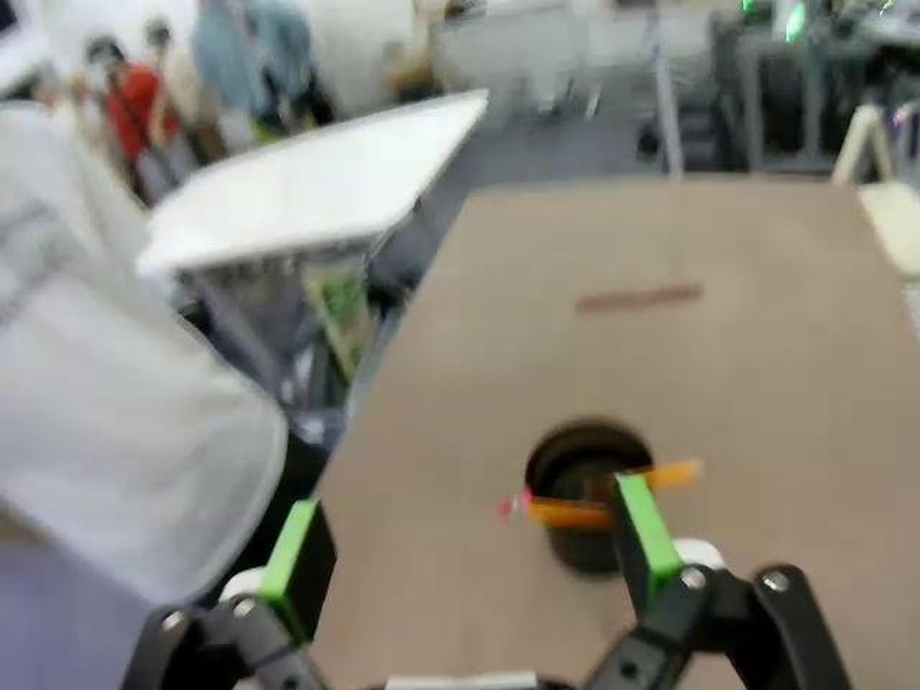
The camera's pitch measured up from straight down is 48 degrees.
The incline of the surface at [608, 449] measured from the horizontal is 67 degrees.
